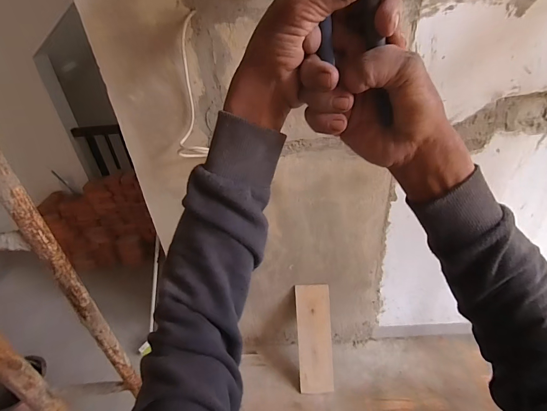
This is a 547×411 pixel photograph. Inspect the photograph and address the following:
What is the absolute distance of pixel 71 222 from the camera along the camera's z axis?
1991 millimetres

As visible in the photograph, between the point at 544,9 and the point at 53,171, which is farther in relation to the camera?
the point at 53,171

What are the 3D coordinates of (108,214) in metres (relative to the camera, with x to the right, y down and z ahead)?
(-1.103, 0.058, 2.046)

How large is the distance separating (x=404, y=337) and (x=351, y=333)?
0.814ft

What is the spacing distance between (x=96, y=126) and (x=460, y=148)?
7.412 ft

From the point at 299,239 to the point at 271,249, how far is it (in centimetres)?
12.2

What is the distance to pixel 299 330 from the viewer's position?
135.8 centimetres

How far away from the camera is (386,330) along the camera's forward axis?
1.500m

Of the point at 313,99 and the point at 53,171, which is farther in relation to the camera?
the point at 53,171

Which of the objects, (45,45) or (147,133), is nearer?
(147,133)

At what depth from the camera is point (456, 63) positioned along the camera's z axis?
0.889 meters

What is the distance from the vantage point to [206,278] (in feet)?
0.851

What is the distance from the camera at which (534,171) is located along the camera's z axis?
1.049 m

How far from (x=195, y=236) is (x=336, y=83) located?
0.166 m

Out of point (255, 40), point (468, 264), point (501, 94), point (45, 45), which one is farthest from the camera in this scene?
point (45, 45)

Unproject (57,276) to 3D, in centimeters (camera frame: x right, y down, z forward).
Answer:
(-28.8, 9.5, 40.8)

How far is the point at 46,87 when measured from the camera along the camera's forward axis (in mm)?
1788

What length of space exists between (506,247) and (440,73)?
0.826m

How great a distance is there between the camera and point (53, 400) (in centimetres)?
58.3

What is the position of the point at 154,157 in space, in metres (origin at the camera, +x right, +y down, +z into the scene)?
(-0.409, -0.165, 1.048)

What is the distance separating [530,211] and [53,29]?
244.8 cm

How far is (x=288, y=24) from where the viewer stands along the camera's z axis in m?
0.220

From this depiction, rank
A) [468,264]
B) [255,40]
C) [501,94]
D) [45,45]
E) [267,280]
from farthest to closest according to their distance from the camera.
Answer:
[45,45] > [267,280] > [501,94] > [468,264] > [255,40]
